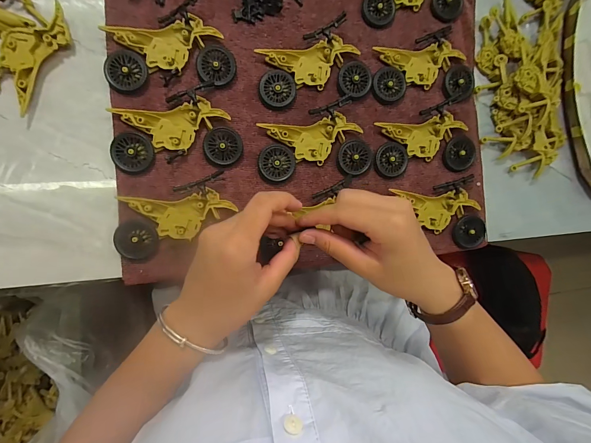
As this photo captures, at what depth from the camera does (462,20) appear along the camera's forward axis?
35.0 centimetres

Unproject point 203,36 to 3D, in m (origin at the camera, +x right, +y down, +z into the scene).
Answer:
(-0.089, -0.179, 0.291)

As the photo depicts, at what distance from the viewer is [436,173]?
344 millimetres

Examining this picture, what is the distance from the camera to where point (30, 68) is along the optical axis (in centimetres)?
26.9

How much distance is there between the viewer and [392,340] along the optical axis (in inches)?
15.02

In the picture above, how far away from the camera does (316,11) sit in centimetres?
31.8

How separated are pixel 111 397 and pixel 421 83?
42.1 centimetres

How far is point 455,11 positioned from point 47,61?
42.1cm

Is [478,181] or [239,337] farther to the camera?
[478,181]

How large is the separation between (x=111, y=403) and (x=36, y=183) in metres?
0.20

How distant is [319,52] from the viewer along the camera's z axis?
31.6 cm

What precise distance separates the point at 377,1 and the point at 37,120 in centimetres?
35.9

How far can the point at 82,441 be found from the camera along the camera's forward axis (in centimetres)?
23.2

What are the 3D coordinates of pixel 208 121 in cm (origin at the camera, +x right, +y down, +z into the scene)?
(-8.4, -9.7, 29.2)

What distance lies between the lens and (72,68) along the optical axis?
0.935 ft

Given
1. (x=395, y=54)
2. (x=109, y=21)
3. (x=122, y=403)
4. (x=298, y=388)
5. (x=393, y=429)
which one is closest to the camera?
(x=393, y=429)

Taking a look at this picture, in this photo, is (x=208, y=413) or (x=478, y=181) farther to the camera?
(x=478, y=181)

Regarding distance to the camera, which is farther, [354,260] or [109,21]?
[109,21]

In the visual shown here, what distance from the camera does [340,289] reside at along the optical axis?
39.3 centimetres

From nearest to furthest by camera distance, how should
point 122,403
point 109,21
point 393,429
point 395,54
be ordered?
point 393,429 < point 122,403 < point 109,21 < point 395,54

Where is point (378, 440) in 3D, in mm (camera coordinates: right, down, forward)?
(46, 122, 168)

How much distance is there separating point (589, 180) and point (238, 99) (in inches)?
17.02

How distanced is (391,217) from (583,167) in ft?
1.10
